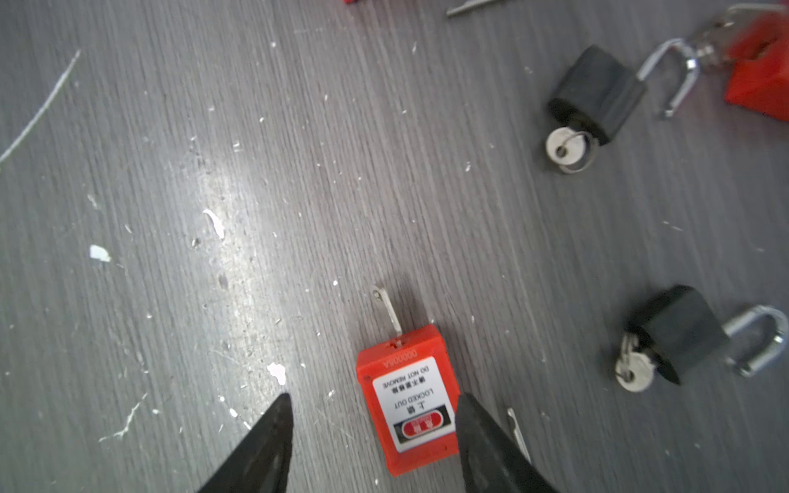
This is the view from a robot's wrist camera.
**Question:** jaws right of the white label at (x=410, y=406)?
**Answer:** no

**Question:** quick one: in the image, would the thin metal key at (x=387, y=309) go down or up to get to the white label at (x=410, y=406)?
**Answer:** down

